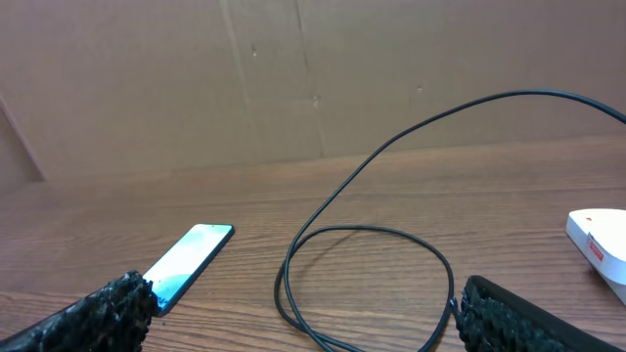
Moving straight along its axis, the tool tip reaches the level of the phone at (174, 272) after 23.6 centimeters.
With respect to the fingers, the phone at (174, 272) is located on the left.
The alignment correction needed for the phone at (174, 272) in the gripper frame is 17.2 centimeters to the left and 20.5 centimeters down.
